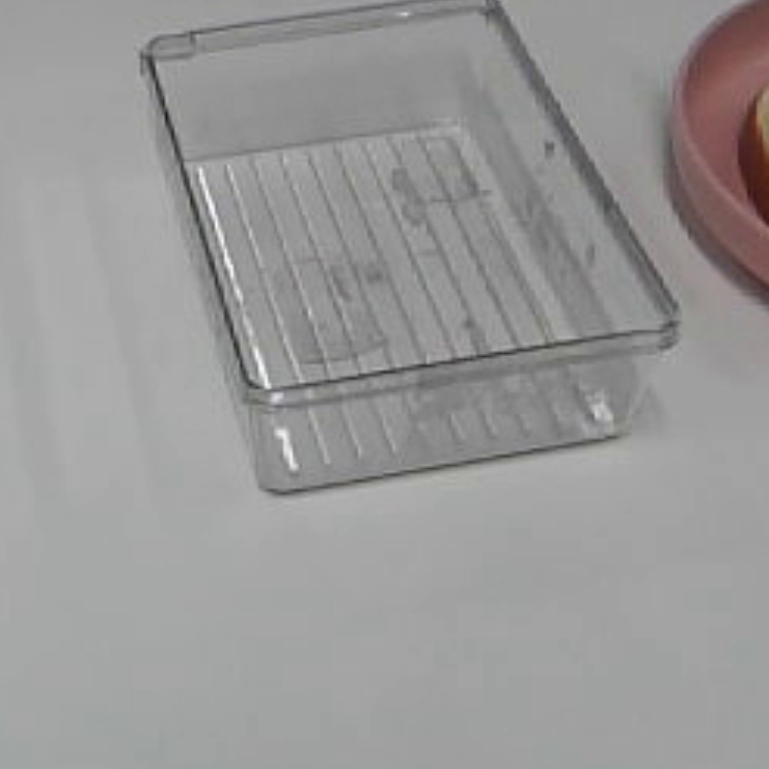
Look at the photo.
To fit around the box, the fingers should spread 13 centimetres.
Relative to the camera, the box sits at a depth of 54 centimetres.
